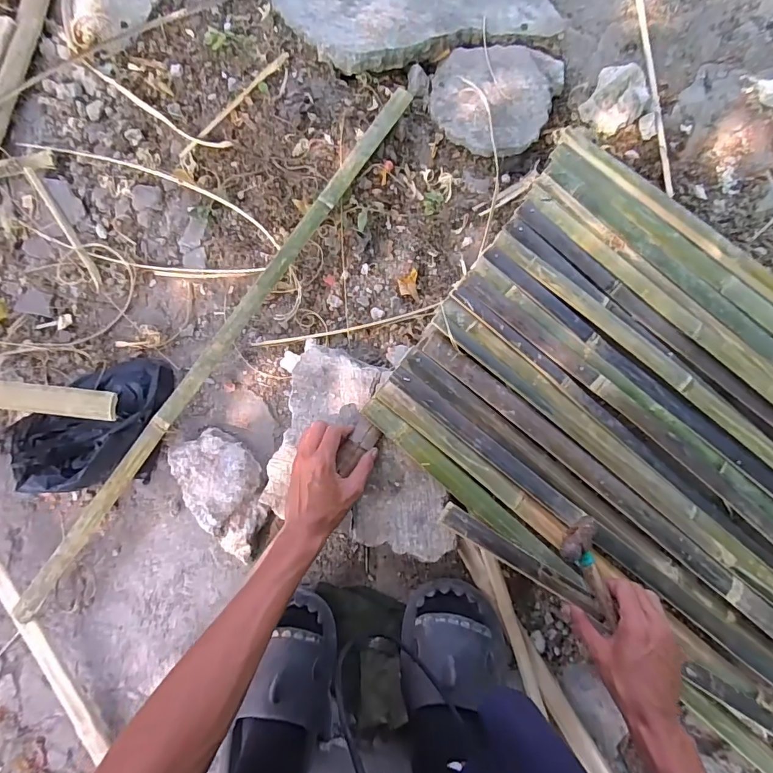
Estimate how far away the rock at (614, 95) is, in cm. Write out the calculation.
Edges: (638, 64), (595, 132)
True span ≈ 13.1 cm
Apparent span = sqrt((638 - 595)^2 + (132 - 64)^2) = 80 px
Focal length ≈ 440 px
Distance = focal length * true span / apparent span = 440 * 13.1 / 80 = 72.0 cm
